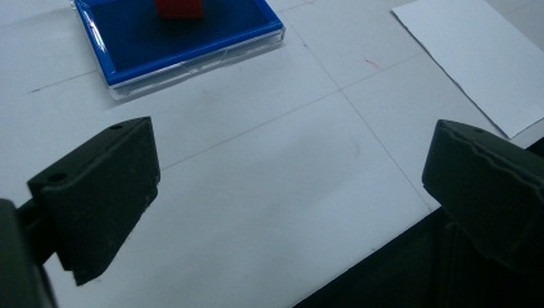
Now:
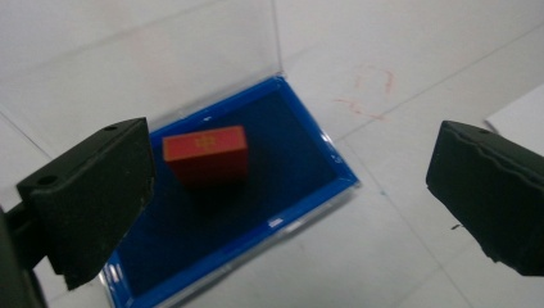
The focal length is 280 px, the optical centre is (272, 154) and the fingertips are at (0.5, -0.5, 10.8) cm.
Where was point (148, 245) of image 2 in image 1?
[128, 45]
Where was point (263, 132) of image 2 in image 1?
out of view
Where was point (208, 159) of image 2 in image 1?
out of view
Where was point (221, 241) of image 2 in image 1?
[180, 48]
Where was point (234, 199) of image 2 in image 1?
[192, 28]
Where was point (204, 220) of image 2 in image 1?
[170, 37]
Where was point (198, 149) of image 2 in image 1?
out of view
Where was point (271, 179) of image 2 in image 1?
[220, 19]
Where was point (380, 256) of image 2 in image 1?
[297, 79]
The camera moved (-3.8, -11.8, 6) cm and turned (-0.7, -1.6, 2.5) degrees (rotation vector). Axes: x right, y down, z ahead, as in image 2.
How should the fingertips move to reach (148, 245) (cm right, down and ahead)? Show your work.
Same point in image 1: (128, 45)
Lens distortion: small
With the camera's turn undone = (128, 45) rotated by (0.7, 1.6, -2.5) degrees = (132, 49)
Disparity in y = 49 - 245 = -196 px
Pixels from centre = 49 - 154 = -105 px
Depth = (focal length * move down - pixels from centre * move ahead) / disparity = (280 * (-11.8) - (-105) * 6) / (-196) = (-3304 - (-630)) / (-196) = -2674 / (-196) = 13.6 cm
Right of the camera = (x - centre x) * depth / focal length = (148 - 272) * 13.6 / 280 = -6.0 cm
Down from the camera = (y - centre y) * depth / focal length = (245 - 154) * 13.6 / 280 = 4.4 cm
From the fingertips = (right, down, depth) - fingertips = (-6.0, 4.4, 13.6) - (0.5, -0.5, 10.8) = (-6.5, 4.9, 2.8) cm
Would closing now pinch that exact spot? no
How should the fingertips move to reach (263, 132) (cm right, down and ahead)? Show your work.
Same point in image 1: out of view, so can't triangulate
Depth ~ 16.4 cm
Right of the camera = (x - centre x) * depth / focal length = (263 - 272) * 16.4 / 280 = -0.5 cm
Down from the camera = (y - centre y) * depth / focal length = (132 - 154) * 16.4 / 280 = -1.3 cm
From the fingertips = (right, down, depth) - fingertips = (-0.5, -1.3, 16.4) - (0.5, -0.5, 10.8) = (-1.0, -0.8, 5.6) cm
Would closing now pinch that exact spot? no
